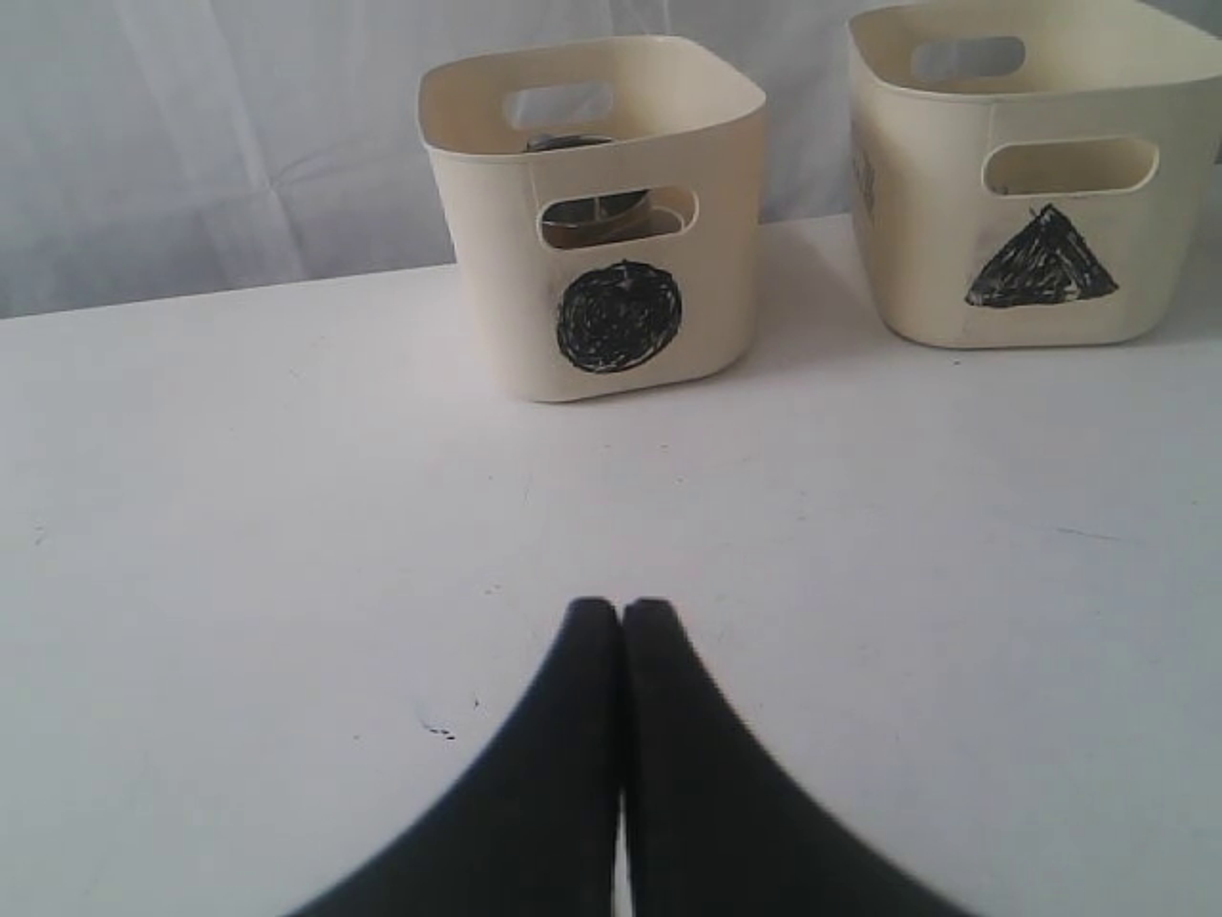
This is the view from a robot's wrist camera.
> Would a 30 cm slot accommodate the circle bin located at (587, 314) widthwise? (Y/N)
Y
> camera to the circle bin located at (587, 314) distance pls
Roughly 48.6 cm.
